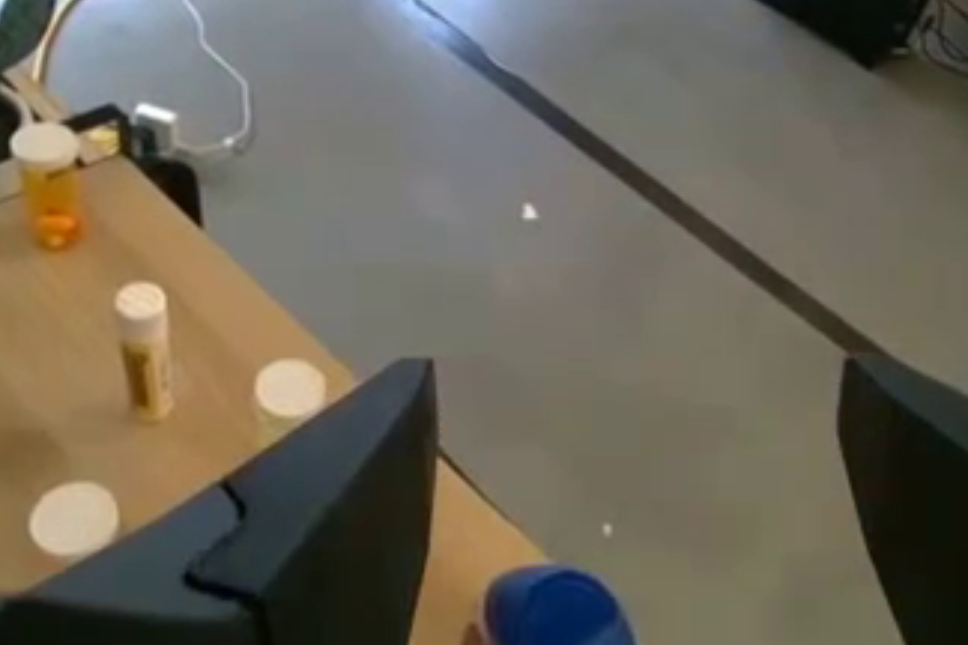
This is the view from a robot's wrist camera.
Input: What's the move from fingertips to the round white cap near (76, 512), per gripper axis?
Output: 17.2 centimeters to the left; 14.4 centimeters down; 17.1 centimeters forward.
